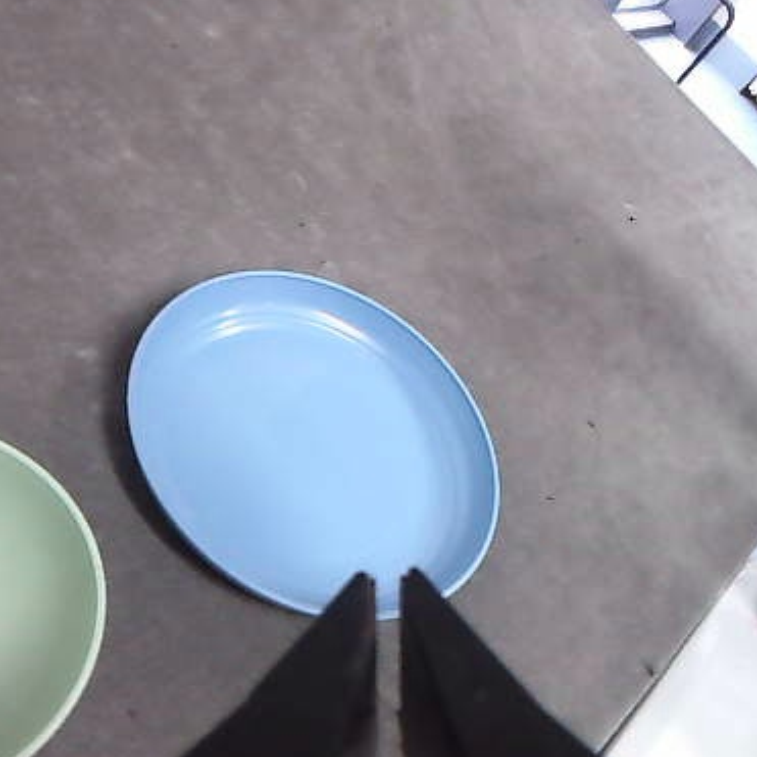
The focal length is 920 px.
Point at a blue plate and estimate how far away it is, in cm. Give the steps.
Pixel: (315, 445)
Opposite edges: (170, 303), (456, 588)
Size in the image = √((456 - 170)² + (588 - 303)²) = 404 px
Actual size ≈ 19.9 cm
Distance from the camera = focal length × actual size / size in the image = 920 × 19.9 / 404 = 45.3 cm
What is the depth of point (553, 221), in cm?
73.4
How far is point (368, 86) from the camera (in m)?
0.718
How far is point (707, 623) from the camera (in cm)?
54.7
